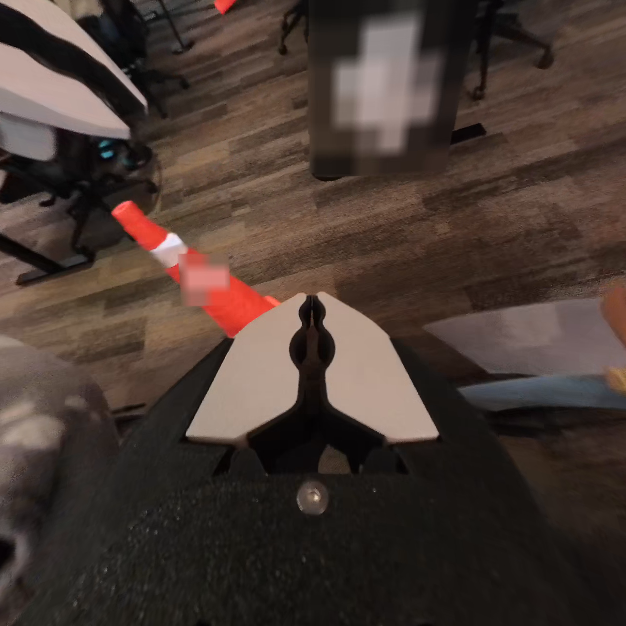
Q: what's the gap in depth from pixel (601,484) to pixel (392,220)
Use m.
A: Roughly 0.52 m.
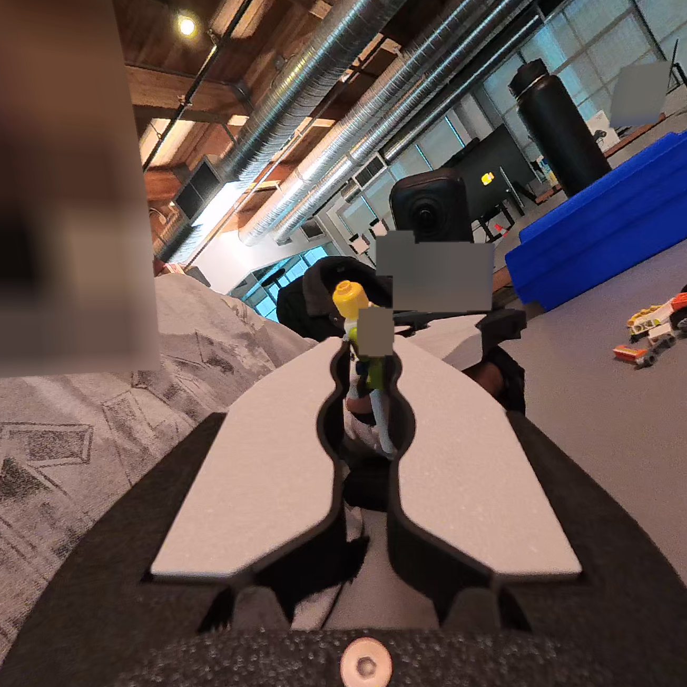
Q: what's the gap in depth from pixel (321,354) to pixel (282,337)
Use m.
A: Roughly 0.34 m.
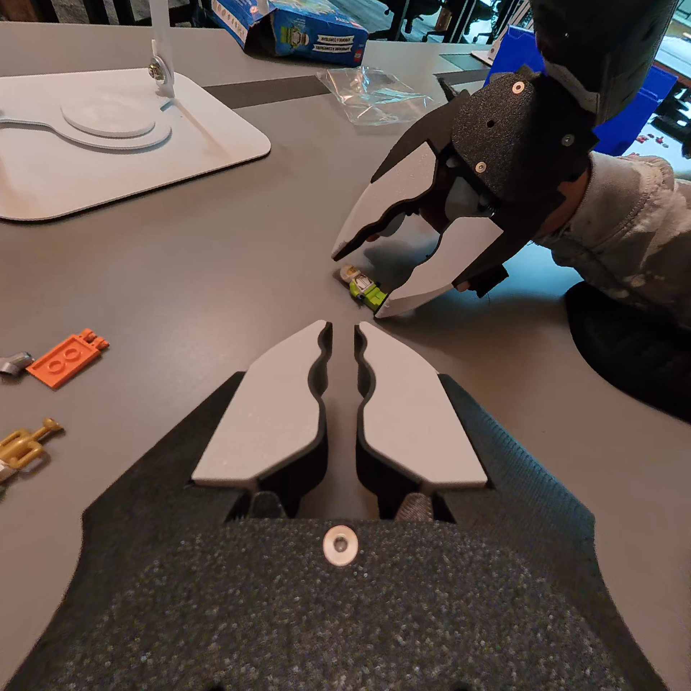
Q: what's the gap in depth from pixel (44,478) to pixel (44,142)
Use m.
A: Roughly 0.09 m.
